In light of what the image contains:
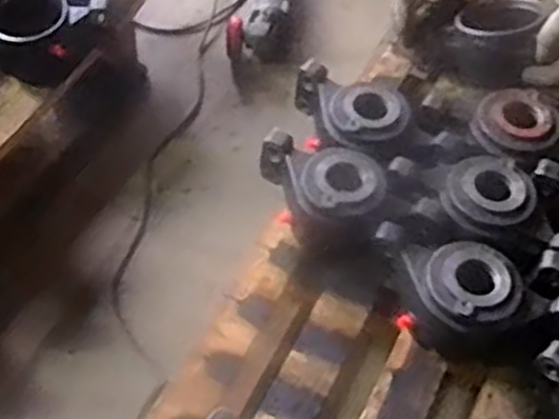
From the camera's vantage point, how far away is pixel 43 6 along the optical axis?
43.13 inches

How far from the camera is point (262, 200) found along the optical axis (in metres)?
1.15

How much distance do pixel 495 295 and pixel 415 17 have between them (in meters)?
0.46

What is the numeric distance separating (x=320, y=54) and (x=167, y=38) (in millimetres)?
281

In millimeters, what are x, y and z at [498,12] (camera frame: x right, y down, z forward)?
(297, -271, 1148)

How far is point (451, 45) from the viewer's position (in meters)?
1.17

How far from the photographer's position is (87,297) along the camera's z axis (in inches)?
42.53

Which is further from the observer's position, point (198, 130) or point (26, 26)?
point (198, 130)

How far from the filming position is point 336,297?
98.1 centimetres

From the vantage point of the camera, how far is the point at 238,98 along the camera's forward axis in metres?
1.30

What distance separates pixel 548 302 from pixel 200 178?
51.6cm

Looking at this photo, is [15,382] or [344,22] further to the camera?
[344,22]

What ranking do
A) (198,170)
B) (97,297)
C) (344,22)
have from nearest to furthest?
1. (97,297)
2. (198,170)
3. (344,22)

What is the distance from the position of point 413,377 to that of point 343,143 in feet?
0.96

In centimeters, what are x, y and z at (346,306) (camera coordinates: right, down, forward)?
(7.9, 11.7, 97.9)

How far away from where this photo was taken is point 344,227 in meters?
0.98

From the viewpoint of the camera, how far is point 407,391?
3.084 feet

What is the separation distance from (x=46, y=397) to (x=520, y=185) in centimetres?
63.2

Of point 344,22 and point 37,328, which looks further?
point 344,22

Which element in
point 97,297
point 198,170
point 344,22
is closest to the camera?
point 97,297

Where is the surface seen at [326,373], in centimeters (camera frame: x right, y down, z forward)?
(5.3, 18.7, 93.1)

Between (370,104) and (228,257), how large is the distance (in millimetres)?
283

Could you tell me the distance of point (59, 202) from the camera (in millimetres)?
1165
